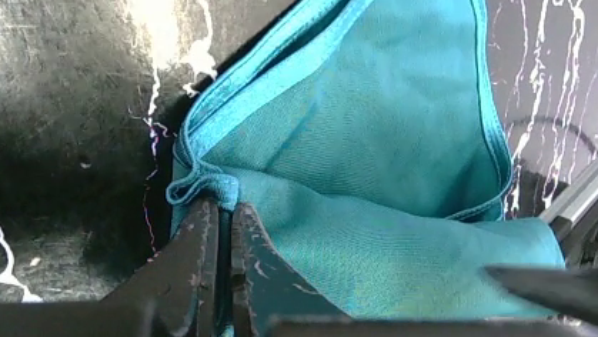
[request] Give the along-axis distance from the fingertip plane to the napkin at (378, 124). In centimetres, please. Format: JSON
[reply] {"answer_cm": 5.5}
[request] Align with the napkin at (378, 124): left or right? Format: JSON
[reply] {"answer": "right"}
